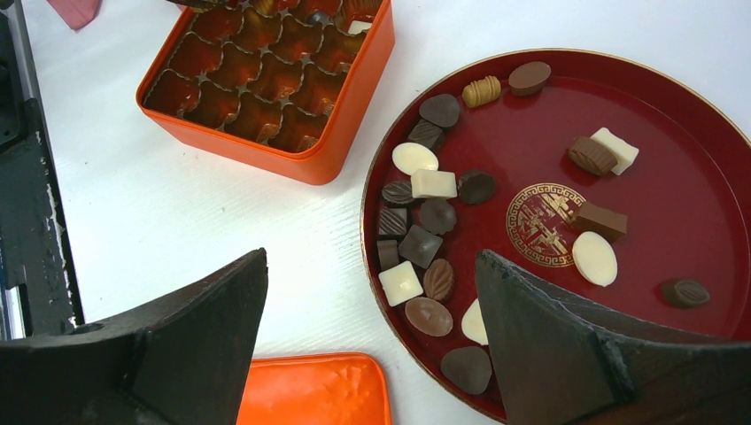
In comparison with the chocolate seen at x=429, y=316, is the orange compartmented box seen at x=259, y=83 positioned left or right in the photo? left
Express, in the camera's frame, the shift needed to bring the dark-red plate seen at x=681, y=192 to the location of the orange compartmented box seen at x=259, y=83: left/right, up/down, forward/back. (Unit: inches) 14 to the left, then 4 up, then 2 forward
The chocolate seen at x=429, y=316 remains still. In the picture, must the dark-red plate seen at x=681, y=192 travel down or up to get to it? down
